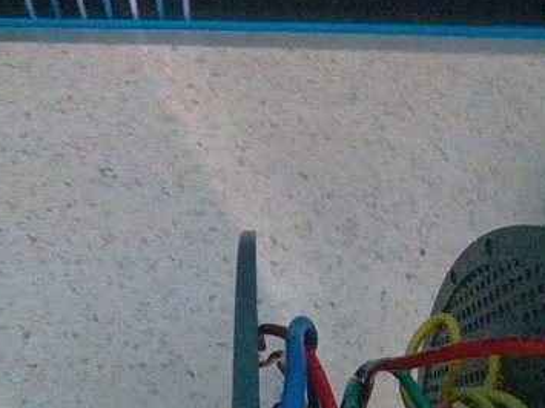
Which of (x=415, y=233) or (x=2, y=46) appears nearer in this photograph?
(x=415, y=233)

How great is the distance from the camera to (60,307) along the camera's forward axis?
11.50 inches

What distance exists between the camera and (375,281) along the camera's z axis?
1.012ft

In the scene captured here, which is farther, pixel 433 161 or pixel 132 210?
pixel 433 161

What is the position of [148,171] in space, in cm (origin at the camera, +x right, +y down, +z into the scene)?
(-7.1, -1.9, 34.1)

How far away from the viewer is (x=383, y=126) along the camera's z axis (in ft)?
1.20

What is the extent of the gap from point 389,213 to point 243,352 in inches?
10.23

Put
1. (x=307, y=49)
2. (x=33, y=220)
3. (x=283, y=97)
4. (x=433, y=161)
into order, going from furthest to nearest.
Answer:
1. (x=307, y=49)
2. (x=283, y=97)
3. (x=433, y=161)
4. (x=33, y=220)

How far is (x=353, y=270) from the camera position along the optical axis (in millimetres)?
311

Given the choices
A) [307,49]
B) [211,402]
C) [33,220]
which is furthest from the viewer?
[307,49]

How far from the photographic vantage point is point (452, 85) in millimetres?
389

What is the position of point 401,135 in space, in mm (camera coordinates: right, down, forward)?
(77, -40, 364)

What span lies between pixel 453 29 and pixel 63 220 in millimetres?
292

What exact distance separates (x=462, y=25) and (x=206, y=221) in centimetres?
24.9

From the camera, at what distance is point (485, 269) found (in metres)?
0.16

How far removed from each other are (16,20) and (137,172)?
169 mm

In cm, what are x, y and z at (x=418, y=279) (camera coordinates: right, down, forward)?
(7.5, 3.9, 31.0)

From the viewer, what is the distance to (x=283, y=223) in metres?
0.33

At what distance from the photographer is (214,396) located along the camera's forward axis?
27.1 centimetres

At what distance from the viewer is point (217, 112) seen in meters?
0.37

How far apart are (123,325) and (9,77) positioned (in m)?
0.19

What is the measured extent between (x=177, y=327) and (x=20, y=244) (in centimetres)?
9.8

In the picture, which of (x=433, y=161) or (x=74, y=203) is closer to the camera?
(x=74, y=203)
